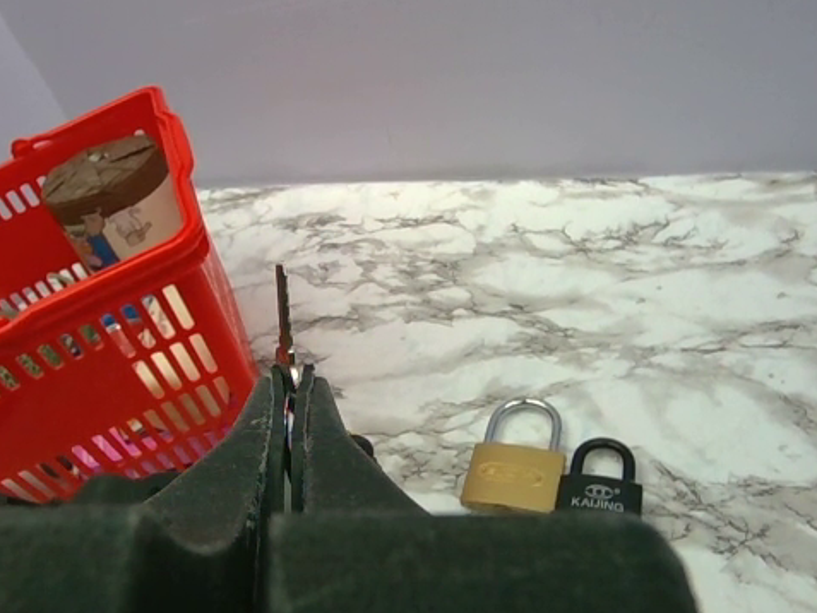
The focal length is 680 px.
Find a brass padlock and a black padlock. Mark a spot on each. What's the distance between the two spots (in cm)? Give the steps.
Brass padlock: at (509, 476), depth ≈ 48.0 cm
Black padlock: at (588, 493), depth ≈ 44.2 cm
Difference in the image plane ≈ 4.2 cm
Depth difference = 48.0 − 44.2 = 3.8 cm
Distance = √(difference in the image plane² + depth difference²) = √(4.2² + 3.8²) = 5.7 cm
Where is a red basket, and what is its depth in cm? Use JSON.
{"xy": [124, 370], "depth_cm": 47.4}
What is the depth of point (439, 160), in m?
0.801
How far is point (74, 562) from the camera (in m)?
0.033
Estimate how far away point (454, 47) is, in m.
0.687
